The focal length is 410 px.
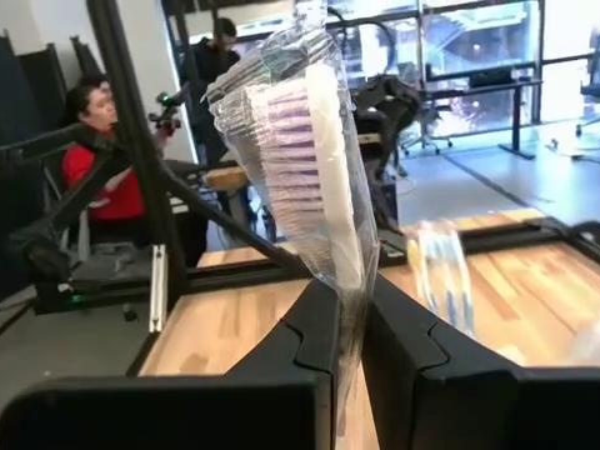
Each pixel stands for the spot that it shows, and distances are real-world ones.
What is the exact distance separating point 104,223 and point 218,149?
738 mm

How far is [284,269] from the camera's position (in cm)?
76.6

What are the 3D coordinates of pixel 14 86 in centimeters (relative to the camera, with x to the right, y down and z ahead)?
(-209.3, -101.4, 302.6)

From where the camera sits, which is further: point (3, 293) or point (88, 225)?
point (3, 293)

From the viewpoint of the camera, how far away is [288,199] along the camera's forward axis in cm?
10.5

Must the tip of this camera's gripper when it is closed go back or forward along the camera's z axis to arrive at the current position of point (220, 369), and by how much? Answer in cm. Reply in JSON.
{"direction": "forward", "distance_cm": 44.7}

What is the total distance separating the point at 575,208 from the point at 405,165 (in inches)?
73.83

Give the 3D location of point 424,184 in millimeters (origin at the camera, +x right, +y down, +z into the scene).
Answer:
(1142, -373, 3686)

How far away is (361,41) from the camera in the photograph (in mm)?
4344

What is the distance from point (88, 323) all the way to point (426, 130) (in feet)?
12.19

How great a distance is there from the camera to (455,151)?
14.807 feet

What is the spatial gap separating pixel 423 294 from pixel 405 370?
388 millimetres

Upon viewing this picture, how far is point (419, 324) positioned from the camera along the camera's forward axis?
0.07 metres

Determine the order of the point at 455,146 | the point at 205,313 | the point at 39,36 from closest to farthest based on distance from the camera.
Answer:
the point at 205,313
the point at 39,36
the point at 455,146

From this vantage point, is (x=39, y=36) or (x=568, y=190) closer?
(x=568, y=190)

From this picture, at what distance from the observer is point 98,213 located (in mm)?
2172

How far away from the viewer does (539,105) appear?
14.405 feet

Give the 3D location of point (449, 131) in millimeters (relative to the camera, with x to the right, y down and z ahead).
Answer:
(1655, -1032, 4427)

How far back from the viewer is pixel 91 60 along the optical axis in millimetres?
3630

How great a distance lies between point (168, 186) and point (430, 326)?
26.84 inches

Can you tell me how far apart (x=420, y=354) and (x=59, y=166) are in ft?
8.55

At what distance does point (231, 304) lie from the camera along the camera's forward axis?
71.4 centimetres

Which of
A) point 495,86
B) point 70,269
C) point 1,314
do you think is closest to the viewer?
point 70,269

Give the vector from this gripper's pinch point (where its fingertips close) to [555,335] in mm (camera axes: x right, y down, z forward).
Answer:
(313, 124, 398)

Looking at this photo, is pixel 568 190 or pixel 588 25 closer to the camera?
pixel 568 190

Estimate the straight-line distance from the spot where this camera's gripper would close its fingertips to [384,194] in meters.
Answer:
0.64

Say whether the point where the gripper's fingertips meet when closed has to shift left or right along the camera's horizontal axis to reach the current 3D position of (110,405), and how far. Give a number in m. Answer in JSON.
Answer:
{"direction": "left", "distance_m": 0.030}
